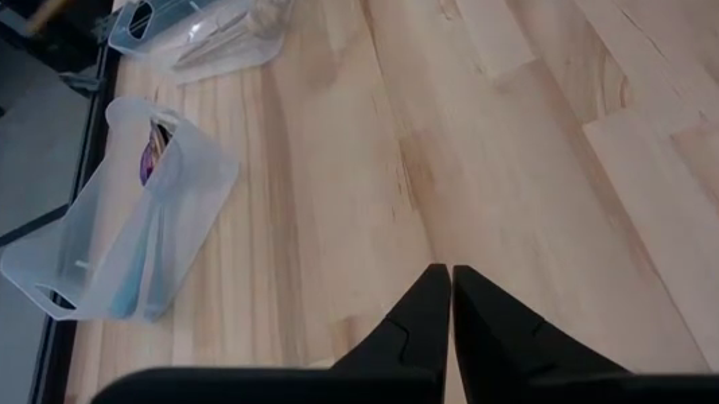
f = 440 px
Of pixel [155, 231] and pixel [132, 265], pixel [155, 231] is lower.
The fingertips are 19.4 cm off the table.
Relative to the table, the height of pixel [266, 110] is 0.0 cm.
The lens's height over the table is 29.8 cm.
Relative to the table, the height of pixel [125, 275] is 4.2 cm.
